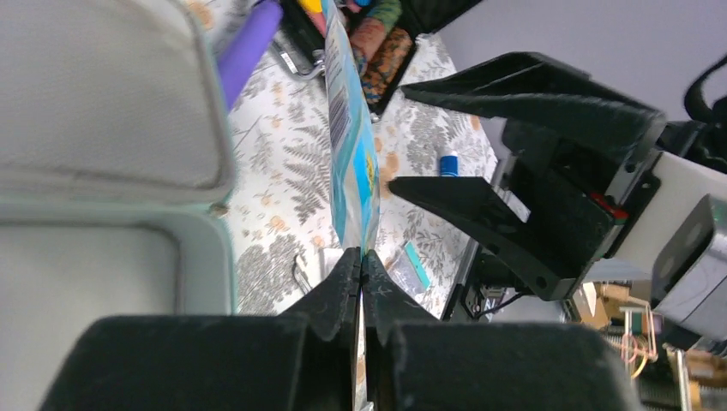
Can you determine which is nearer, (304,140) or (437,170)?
(304,140)

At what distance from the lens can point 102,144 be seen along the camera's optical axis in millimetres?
214

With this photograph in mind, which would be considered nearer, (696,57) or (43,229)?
(43,229)

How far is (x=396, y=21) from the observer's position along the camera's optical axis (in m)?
0.539

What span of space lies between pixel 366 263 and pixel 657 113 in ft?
0.428

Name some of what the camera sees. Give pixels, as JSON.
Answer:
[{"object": "packet", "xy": [351, 145]}]

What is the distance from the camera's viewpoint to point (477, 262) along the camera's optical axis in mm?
695

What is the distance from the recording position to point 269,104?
0.403 meters

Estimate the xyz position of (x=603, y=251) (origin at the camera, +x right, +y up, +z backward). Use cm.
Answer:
(12.3, -2.2, -18.8)

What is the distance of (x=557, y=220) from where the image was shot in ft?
0.681

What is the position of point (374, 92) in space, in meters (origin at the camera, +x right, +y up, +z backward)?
(0.012, 0.153, -0.483)

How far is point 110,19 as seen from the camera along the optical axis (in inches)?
10.40

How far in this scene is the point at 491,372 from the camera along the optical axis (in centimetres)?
3.1

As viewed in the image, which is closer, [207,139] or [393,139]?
[207,139]

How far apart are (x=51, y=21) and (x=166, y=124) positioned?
3.49 inches

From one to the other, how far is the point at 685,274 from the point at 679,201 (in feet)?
0.134

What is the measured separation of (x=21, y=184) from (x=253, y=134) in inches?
8.72

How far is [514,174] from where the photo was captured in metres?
0.247
